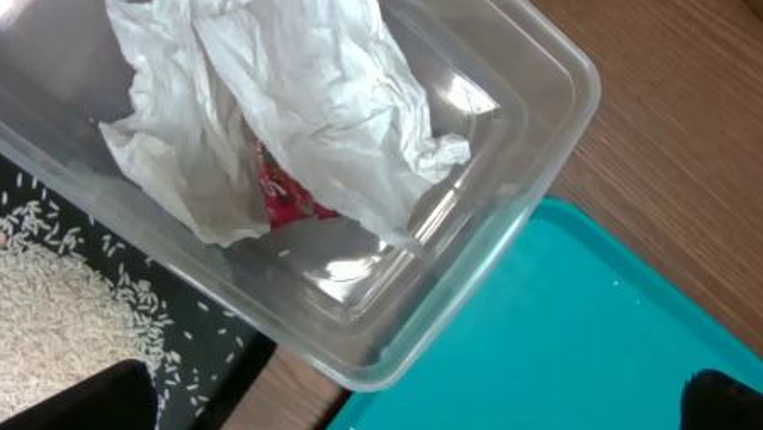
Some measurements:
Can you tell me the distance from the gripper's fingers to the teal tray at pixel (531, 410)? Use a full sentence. The teal tray at pixel (531, 410) is located 0.296 m from the end effector's fingertips.
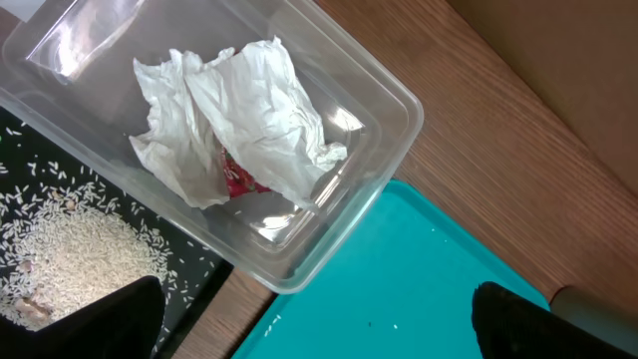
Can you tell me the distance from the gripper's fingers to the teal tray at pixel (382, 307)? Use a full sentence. The teal tray at pixel (382, 307) is located 0.296 m from the end effector's fingertips.
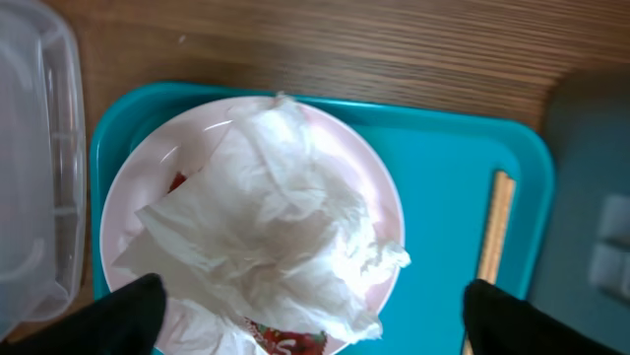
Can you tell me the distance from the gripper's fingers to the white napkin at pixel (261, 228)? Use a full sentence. The white napkin at pixel (261, 228) is located 0.095 m from the end effector's fingertips.
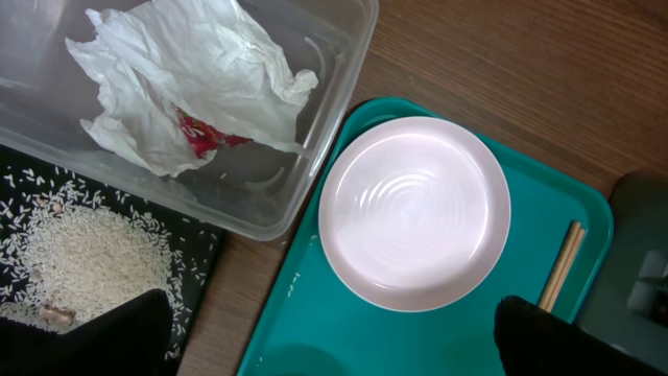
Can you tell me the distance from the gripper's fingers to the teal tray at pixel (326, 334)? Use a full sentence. The teal tray at pixel (326, 334) is located 0.274 m from the end effector's fingertips.
